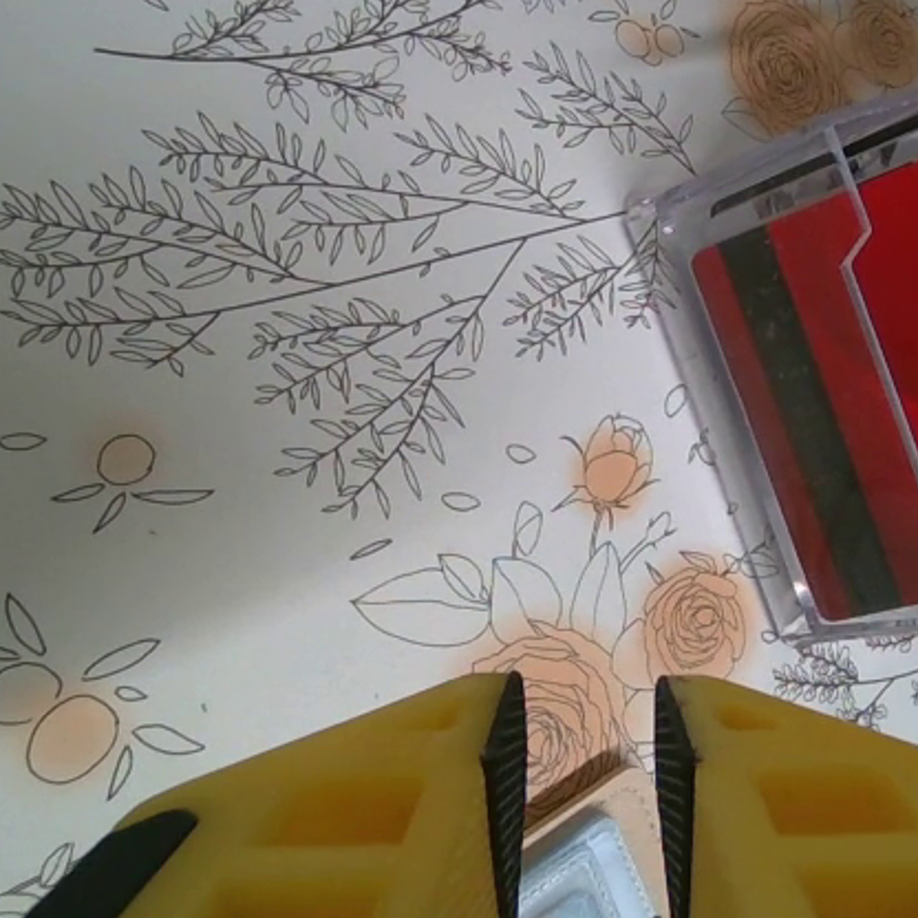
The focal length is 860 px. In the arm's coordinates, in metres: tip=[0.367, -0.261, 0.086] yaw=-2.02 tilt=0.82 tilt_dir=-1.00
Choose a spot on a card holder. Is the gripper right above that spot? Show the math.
Card holder: at (601, 886)
Spot straight below the gripper: (403, 667)
Error right in the image ≈ 0.037 m
Error up in the image ≈ -0.041 m
Image right, in the arm's axes = (cos(yaw), sin(yaw)) = (cos(-2.02), sin(-2.02)) = (-0.434, -0.901)
Image up, in the arm's axes = (-sin(yaw), cos(yaw)) = (0.901, -0.434)
Move = error right * image right + error up * image up = 0.037 * (-0.434, -0.901) + (-0.041) * (0.901, -0.434) = (-0.053, -0.016) m
Goal = tip + move = (0.367, -0.261) + (-0.053, -0.016) = (0.314, -0.277) m
Distance to move = sqrt((-0.053)^2 + (-0.016)^2) = 0.055 m
Lined up (within 0.02 m)? 0.055 >= 0.02, so no
